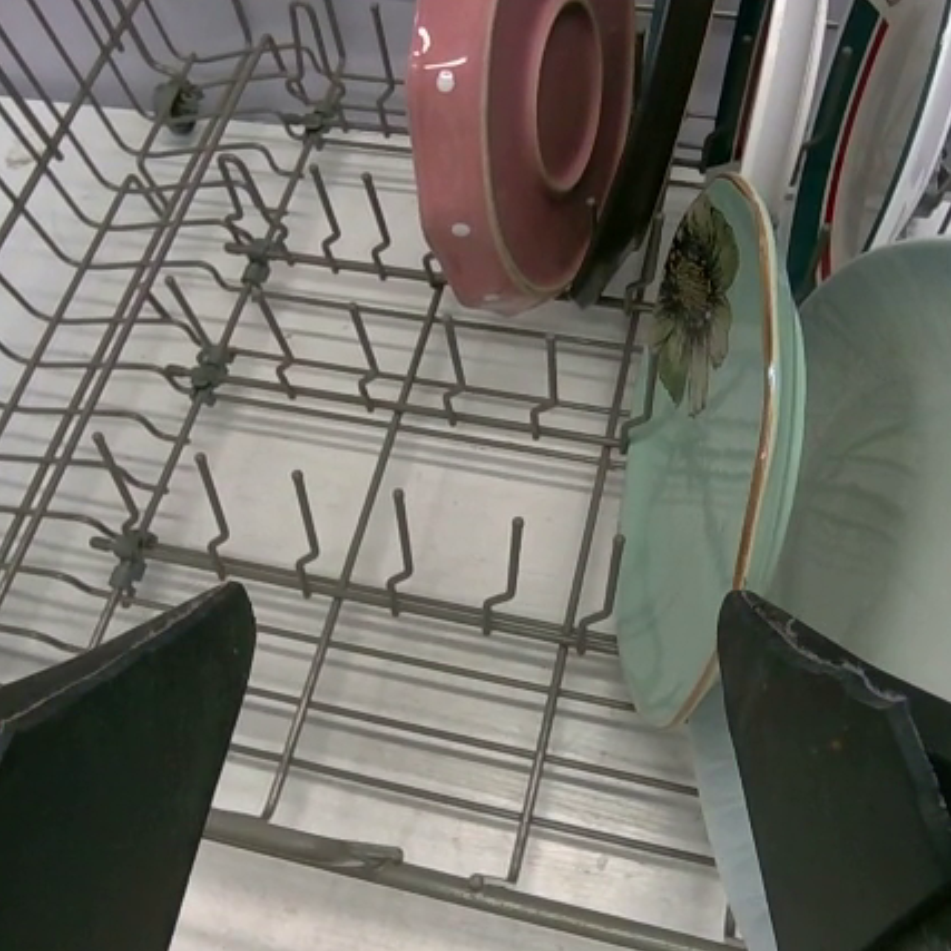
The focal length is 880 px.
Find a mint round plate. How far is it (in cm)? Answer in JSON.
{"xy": [713, 451], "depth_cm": 33.0}
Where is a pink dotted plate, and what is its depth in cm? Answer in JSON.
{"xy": [522, 54], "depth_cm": 33.2}
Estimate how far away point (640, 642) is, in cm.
36.5
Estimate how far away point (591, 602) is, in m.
0.430
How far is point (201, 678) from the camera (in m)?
0.127
